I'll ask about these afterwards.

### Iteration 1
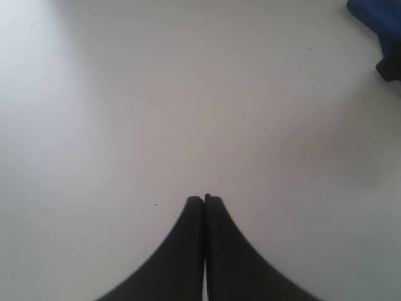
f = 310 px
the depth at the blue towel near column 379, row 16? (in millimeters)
380 millimetres
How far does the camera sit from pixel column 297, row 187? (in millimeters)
256 millimetres
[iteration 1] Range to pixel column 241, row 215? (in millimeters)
239 millimetres

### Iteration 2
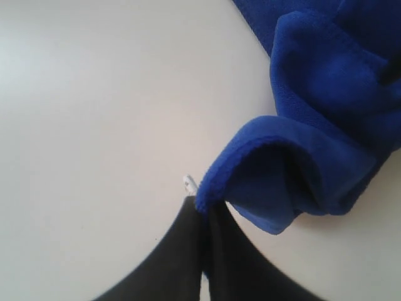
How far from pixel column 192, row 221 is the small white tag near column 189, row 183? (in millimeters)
185 millimetres
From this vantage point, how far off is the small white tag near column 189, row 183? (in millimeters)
279 millimetres
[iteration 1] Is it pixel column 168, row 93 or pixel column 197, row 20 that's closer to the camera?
pixel column 168, row 93
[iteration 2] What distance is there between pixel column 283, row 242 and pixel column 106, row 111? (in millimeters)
201 millimetres
